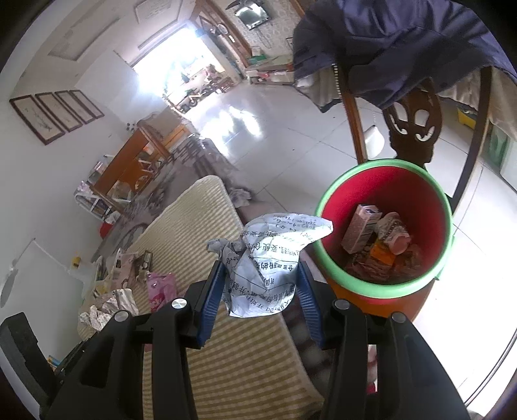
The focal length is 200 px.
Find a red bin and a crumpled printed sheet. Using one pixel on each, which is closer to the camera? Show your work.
Red bin: pixel (383, 289), depth: about 20.3 cm
Crumpled printed sheet: pixel (268, 262), depth: about 10.8 cm
Depths: 10.8 < 20.3
Answer: crumpled printed sheet
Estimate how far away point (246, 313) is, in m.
0.11
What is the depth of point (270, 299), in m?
0.11
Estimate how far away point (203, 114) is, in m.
3.78
